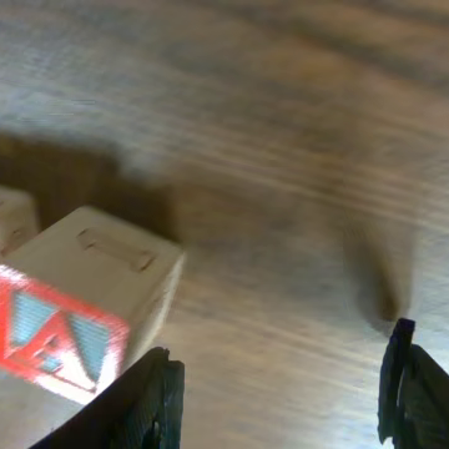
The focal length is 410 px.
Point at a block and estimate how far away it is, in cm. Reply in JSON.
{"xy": [81, 287], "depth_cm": 8.6}
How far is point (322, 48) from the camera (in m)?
0.078
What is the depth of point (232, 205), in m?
0.097
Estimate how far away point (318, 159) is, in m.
0.088
